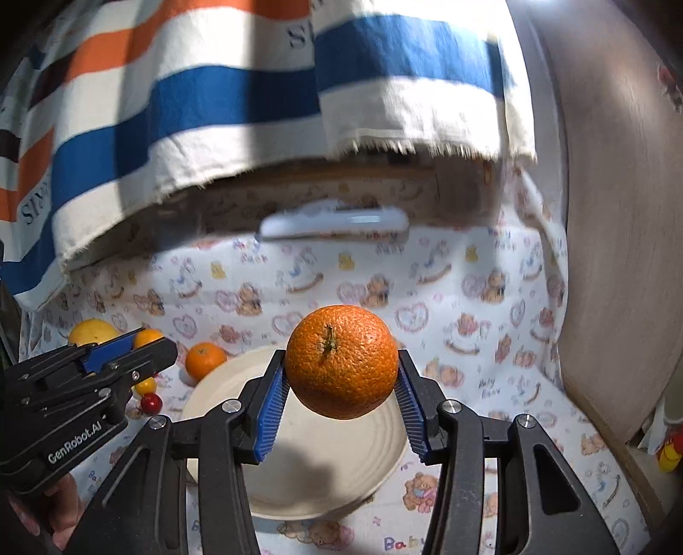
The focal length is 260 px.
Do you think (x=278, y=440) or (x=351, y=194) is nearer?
(x=278, y=440)

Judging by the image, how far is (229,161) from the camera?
0.196 metres

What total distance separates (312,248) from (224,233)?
5.09 inches

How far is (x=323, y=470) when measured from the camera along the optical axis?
15.9 cm

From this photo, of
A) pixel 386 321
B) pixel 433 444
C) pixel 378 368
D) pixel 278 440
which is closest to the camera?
pixel 433 444

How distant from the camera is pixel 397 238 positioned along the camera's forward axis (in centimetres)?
24.1

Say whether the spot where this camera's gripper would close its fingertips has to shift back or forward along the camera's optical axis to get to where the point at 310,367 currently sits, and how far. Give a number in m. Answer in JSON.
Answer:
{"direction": "back", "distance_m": 0.036}

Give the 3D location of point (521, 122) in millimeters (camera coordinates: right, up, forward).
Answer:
(142, 131, 139)

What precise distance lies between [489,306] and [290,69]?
0.338 metres

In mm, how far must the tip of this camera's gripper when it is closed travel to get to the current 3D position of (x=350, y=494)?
98

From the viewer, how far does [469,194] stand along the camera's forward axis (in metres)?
0.242

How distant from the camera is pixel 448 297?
25.9 cm

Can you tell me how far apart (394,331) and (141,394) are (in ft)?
0.967

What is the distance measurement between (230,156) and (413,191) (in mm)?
240

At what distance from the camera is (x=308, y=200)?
1.113 ft

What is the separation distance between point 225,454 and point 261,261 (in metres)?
0.209

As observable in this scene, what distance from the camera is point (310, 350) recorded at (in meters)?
0.096

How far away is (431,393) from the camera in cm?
8.4

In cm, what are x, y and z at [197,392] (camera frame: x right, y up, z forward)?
(-13.5, -9.8, 20.6)

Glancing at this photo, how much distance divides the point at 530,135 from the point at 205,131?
0.263 metres

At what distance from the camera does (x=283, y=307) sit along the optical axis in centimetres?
26.5

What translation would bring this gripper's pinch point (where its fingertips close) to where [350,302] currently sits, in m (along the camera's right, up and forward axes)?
(0.008, 0.022, 0.136)

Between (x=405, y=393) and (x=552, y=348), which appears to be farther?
(x=552, y=348)

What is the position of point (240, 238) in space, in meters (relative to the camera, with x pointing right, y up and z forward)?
(-0.102, 0.050, 0.249)

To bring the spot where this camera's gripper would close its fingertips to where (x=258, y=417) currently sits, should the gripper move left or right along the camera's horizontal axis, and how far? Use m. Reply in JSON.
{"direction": "left", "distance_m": 0.027}

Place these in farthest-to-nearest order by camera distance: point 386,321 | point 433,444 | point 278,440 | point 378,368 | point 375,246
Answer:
point 386,321
point 375,246
point 278,440
point 378,368
point 433,444

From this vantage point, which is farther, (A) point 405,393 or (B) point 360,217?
(B) point 360,217
